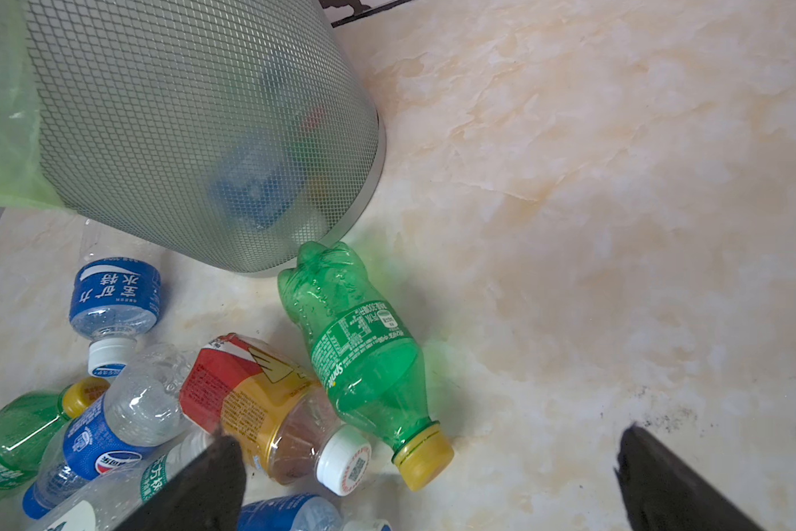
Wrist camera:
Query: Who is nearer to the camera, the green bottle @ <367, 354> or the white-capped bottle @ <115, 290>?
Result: green bottle
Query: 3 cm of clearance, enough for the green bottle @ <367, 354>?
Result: No.
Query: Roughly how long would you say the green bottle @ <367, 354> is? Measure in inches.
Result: 6.4
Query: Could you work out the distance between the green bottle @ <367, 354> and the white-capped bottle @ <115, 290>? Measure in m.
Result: 0.265
